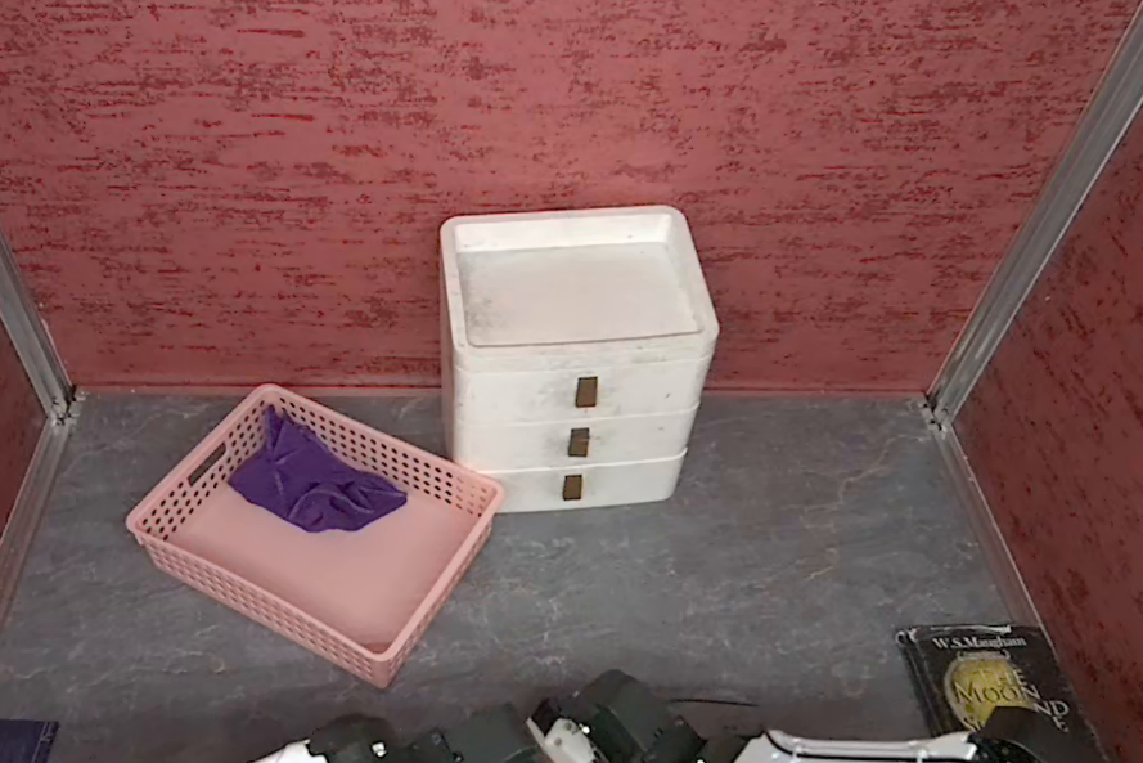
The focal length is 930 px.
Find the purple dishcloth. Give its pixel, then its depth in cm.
(297, 478), 110.0 cm
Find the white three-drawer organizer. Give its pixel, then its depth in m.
(571, 402), 0.978 m
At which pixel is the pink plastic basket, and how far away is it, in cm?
(364, 597), 103.9 cm
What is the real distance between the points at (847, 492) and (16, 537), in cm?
102.4
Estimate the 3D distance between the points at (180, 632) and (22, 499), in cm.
34.2
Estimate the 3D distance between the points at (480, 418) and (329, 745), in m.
0.50
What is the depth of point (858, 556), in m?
1.08
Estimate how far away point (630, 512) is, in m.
1.12
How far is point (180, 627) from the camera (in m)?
1.01
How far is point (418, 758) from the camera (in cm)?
60.5
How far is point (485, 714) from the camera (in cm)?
61.0
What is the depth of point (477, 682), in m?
0.97
